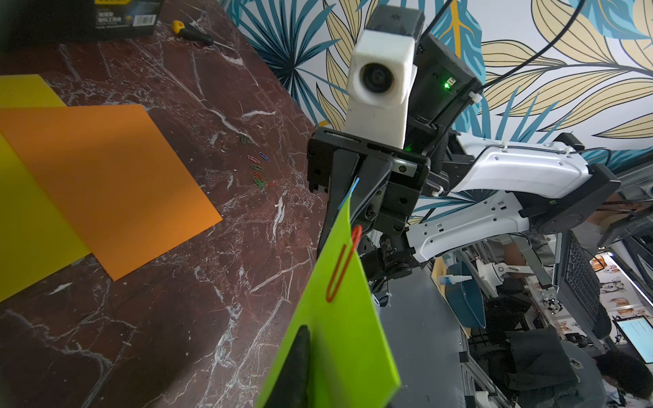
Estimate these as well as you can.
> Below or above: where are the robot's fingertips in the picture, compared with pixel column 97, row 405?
above
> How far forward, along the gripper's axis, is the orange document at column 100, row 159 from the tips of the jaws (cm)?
22.1
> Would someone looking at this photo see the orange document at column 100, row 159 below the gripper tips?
no
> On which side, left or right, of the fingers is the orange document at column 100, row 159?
left
